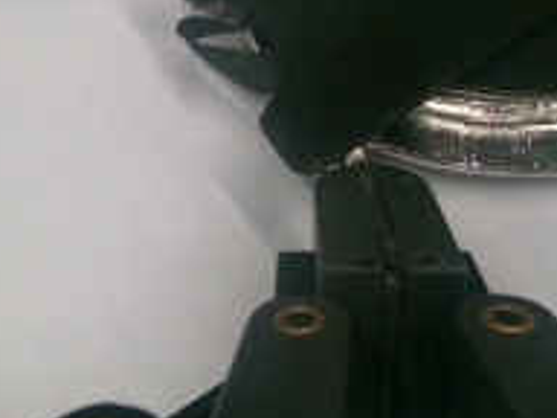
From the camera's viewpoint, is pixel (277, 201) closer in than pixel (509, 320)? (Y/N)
N
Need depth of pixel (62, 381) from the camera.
around 4.5 in
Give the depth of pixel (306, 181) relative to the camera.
around 5.2 in
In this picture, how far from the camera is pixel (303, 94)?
around 4.6 in
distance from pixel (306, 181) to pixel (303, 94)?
around 0.8 in
